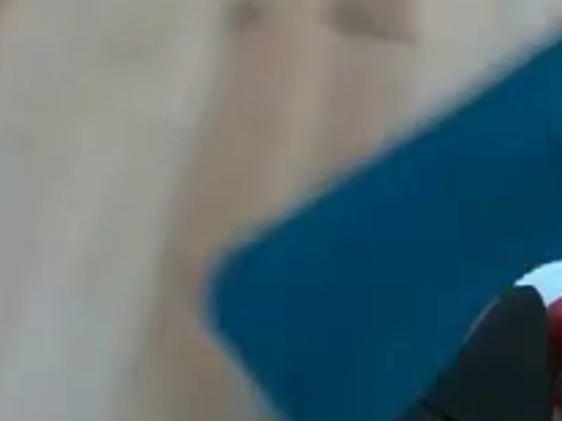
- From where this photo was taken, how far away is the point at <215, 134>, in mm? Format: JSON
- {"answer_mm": 369}
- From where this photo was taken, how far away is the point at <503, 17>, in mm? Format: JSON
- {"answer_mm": 393}
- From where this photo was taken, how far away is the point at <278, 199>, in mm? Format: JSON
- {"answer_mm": 353}
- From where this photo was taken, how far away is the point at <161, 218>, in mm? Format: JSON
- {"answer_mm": 351}
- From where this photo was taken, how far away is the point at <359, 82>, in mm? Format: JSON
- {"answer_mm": 379}
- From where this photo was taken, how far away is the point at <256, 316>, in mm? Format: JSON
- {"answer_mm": 300}
